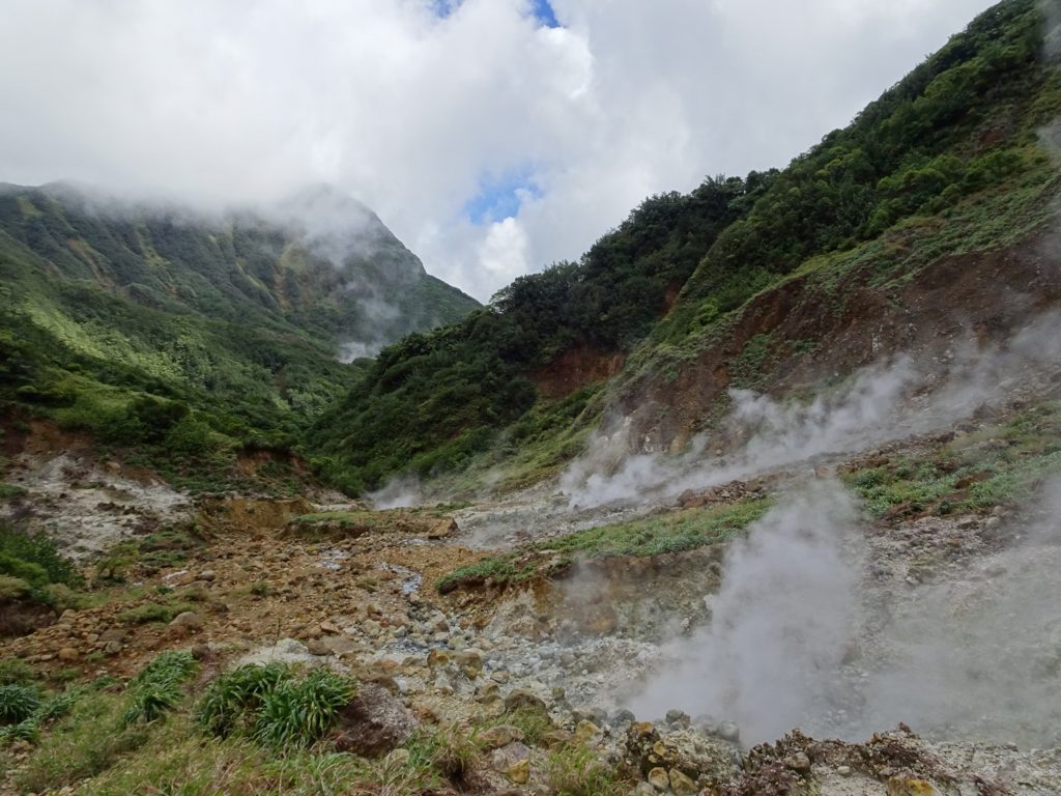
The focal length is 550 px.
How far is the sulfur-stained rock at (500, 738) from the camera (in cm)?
446.5
